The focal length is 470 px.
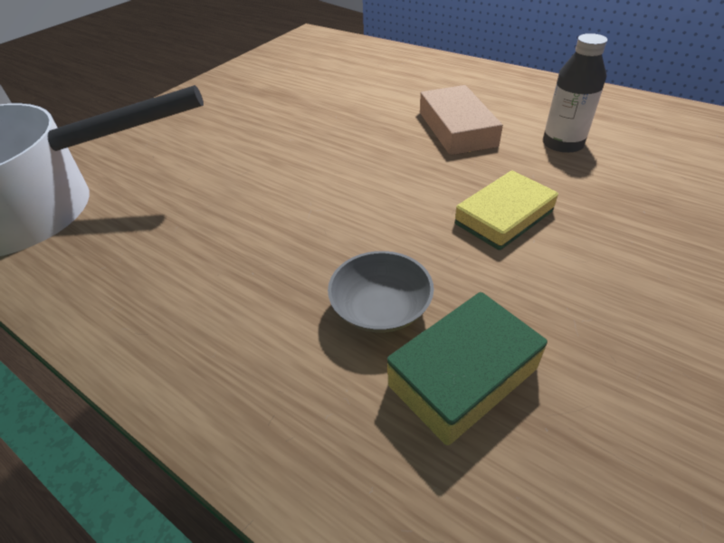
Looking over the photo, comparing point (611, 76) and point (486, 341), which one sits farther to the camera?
point (611, 76)

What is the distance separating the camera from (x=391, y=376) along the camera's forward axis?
1.172 feet

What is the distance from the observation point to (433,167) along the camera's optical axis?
0.588m

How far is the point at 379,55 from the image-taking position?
849 mm

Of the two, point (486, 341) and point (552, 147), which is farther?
point (552, 147)

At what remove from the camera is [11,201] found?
48.2cm

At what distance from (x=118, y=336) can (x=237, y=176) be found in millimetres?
257

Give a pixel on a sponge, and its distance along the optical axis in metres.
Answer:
[505,209], 0.484 metres

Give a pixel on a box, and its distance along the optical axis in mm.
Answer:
(460, 119), 605 mm

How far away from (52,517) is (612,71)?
1.669 metres

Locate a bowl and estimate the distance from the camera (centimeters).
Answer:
(380, 290), 44.2 centimeters

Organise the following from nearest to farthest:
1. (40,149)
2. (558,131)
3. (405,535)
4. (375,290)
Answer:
(405,535), (375,290), (40,149), (558,131)

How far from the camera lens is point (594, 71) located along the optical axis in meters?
0.530

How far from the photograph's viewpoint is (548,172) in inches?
22.42

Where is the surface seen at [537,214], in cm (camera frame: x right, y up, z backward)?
(18.2, 6.0, -48.9)

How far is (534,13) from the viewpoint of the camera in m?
0.931

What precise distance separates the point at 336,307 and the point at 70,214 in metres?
0.359

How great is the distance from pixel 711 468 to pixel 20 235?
0.655 m

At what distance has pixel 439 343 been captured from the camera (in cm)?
35.6

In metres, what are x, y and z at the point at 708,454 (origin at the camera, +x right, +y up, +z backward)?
(0.239, -0.127, -0.325)
